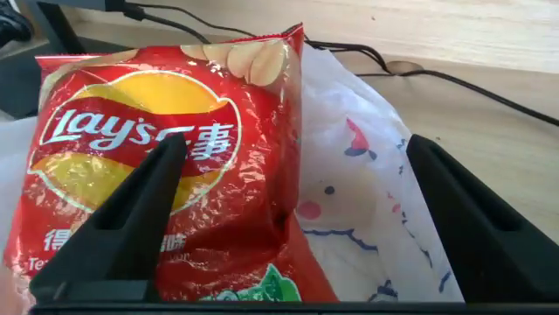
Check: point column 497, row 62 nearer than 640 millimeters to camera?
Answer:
yes
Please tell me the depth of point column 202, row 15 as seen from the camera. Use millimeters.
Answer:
~423 millimeters
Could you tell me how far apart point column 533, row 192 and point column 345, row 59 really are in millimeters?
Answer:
~219 millimeters
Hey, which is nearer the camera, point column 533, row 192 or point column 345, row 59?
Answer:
point column 533, row 192
